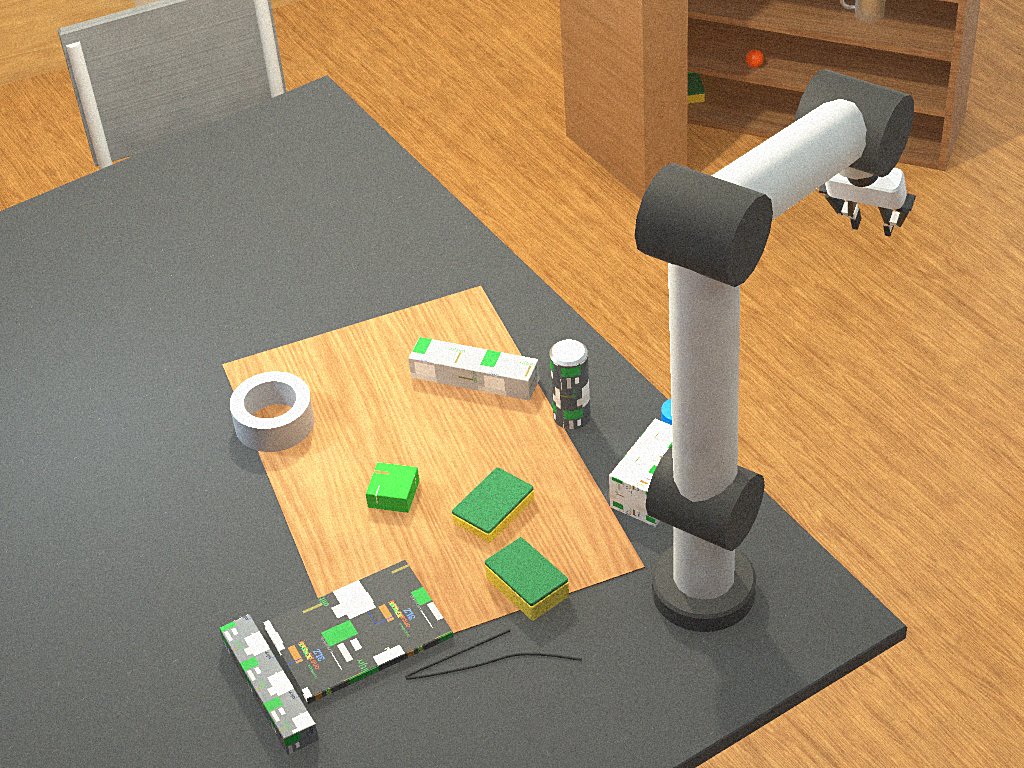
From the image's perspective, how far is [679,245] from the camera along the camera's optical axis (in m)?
1.966

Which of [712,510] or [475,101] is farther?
[475,101]

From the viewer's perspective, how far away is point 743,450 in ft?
12.743

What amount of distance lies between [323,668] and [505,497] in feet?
1.160

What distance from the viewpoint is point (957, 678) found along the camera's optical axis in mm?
3445

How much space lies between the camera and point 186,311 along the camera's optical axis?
2908 mm

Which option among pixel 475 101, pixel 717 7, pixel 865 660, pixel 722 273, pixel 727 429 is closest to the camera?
pixel 722 273

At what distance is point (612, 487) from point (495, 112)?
2.392 m

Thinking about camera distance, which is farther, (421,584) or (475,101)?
(475,101)

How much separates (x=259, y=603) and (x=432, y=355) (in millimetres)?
473

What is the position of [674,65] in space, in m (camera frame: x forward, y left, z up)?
(4.251, -0.368, 0.722)

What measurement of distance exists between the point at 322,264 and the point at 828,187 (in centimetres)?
90.1

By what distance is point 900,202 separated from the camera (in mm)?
2393

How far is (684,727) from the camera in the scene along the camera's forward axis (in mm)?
2303

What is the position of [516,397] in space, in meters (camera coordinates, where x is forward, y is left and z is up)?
(2.723, -0.007, -0.020)

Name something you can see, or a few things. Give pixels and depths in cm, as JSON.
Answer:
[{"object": "book", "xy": [357, 631], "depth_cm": 242.4}]

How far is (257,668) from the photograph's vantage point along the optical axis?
7.754 feet

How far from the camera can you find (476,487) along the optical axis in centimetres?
257.1
